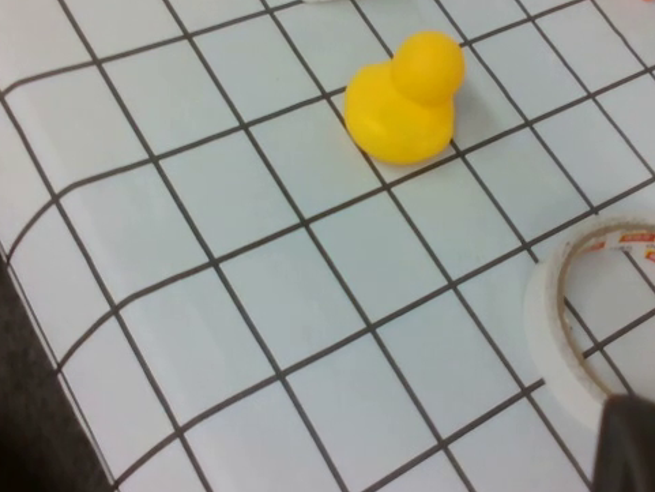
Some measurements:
**What is the distance between the tape roll seen at (647,314) and the yellow duck seen at (405,100), measured point to point?
[1] 23.9 centimetres [2] 13.1 centimetres**
[2]

**Distance, the spot at pixel (605,487) to the spot at pixel (18,397)?
[1] 195.8 centimetres [2] 354.7 centimetres [3] 59.7 centimetres [4] 108.1 centimetres**
[4]

**So how far away from us is the yellow duck seen at (405,100) in this picture?
[1] 62.1 centimetres [2] 32.8 centimetres**
[2]

**i need the depth for the spot at pixel (605,487)
[1] 18.4 centimetres [2] 11.1 centimetres**
[2]

**distance camera the tape roll seen at (647,314)
[1] 252.4 centimetres [2] 33.7 centimetres [3] 66.0 centimetres [4] 129.0 centimetres**
[2]

**How much farther into the scene does the spot at pixel (202,139) lie than the spot at pixel (157,459)?
[1] 7.3 centimetres [2] 2.2 centimetres [3] 3.3 centimetres [4] 4.9 centimetres**
[4]

